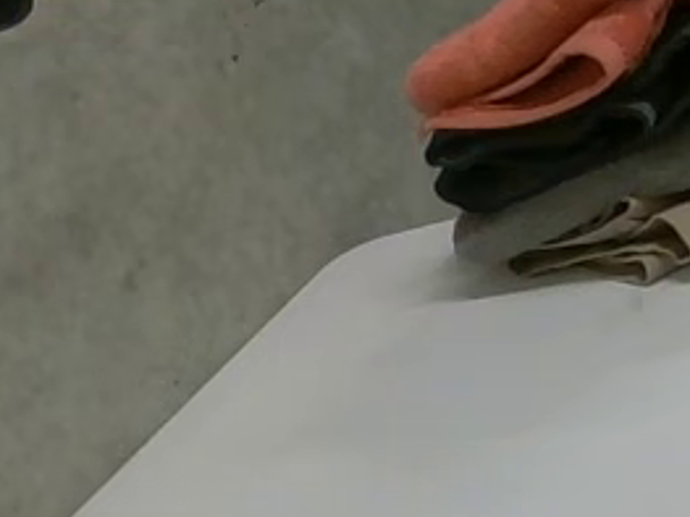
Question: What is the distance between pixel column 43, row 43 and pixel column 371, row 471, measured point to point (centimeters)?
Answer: It comes to 43.5 centimeters.

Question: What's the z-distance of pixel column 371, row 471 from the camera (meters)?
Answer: Roughly 0.568 meters from the viewpoint.

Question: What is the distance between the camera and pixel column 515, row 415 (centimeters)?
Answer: 54.4 centimeters from the camera.

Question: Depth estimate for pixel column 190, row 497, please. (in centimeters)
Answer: Around 65.7 centimeters.

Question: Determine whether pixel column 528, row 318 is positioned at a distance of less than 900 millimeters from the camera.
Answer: Yep.

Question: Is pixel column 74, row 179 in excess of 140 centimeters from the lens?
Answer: Nope.

